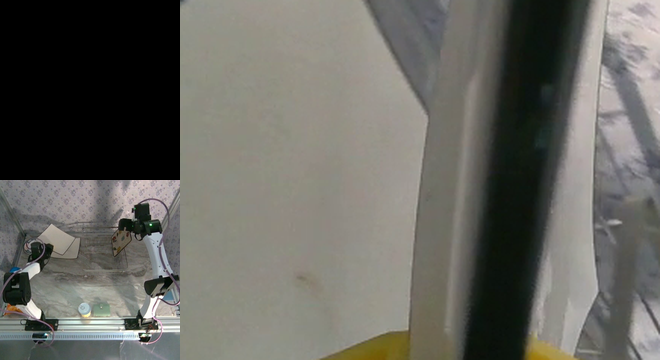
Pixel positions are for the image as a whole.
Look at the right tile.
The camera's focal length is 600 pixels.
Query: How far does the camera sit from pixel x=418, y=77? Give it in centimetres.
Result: Its depth is about 37.4 centimetres.
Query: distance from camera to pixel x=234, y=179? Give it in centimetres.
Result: 25.0 centimetres, roughly.
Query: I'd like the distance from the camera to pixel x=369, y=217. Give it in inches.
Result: Somewhere near 12.6 inches.
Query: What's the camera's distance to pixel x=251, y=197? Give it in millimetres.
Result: It's 256 millimetres away.
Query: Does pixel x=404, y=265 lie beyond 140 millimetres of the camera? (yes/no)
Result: Yes.
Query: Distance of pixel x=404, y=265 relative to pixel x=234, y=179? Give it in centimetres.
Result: Approximately 12.1 centimetres.
